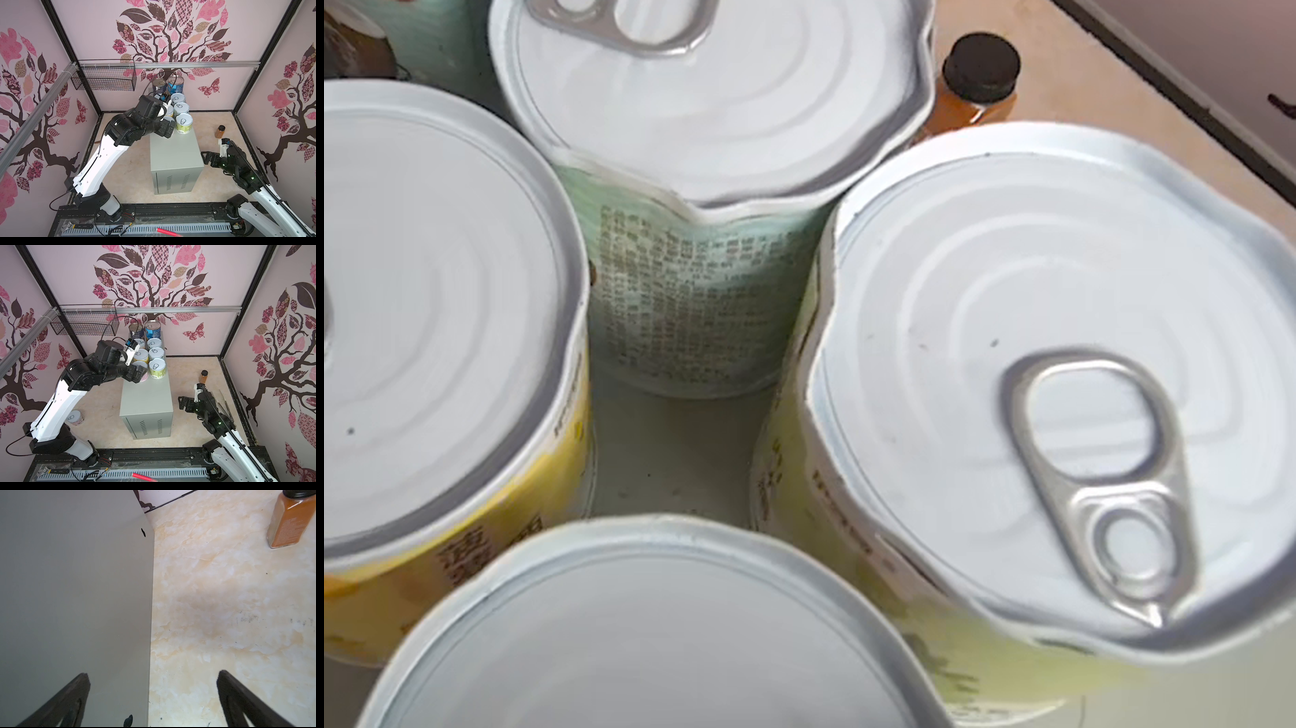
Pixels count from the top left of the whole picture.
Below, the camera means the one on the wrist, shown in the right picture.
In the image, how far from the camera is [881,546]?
0.12 m

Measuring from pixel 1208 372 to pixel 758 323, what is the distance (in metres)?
0.07

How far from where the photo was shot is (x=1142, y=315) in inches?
5.58

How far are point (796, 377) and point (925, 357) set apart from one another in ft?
0.06

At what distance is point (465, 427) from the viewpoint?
117mm

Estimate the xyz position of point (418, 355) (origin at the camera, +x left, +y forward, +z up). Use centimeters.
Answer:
(5.5, 12.0, 0.1)

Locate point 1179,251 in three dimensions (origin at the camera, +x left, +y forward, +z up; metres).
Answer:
(-0.051, 0.147, 0.015)

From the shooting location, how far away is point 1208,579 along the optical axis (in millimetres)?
127

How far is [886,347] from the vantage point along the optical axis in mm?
132

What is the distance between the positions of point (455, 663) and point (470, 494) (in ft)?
0.07

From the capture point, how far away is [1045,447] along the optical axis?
130mm

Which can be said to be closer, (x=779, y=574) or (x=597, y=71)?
(x=779, y=574)

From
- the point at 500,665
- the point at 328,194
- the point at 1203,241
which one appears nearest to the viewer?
the point at 500,665

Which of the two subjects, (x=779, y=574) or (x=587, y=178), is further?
(x=587, y=178)

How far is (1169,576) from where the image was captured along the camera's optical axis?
0.13 m

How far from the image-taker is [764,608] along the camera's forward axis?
113 mm

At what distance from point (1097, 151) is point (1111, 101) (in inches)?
24.47
